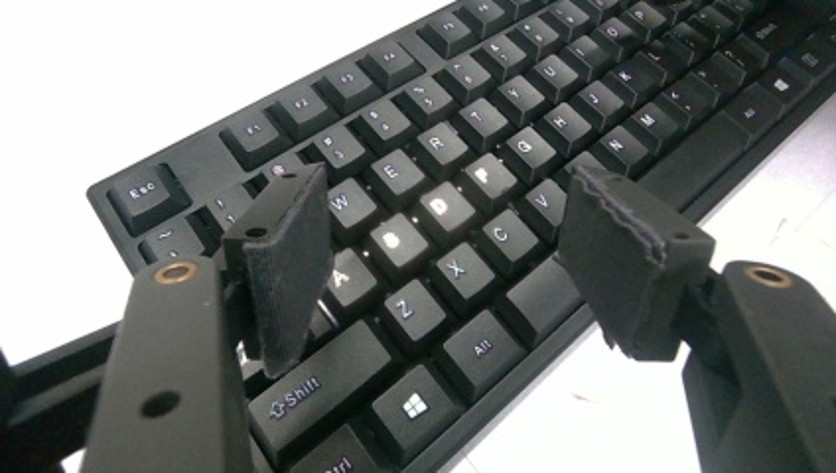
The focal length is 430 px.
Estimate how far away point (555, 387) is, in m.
0.131
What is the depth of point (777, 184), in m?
0.172
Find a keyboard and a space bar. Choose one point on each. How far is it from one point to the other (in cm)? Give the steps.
Keyboard: at (511, 91), depth ≈ 15.4 cm
Space bar: at (687, 172), depth ≈ 14.8 cm
Difference in the image plane ≈ 6.7 cm
Depth difference = 15.4 - 14.8 = 0.6 cm
Total distance = sqrt(difference in the image plane^2 + depth difference^2) = sqrt(6.7^2 + 0.6^2) = 6.7 cm
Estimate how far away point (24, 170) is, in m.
0.150
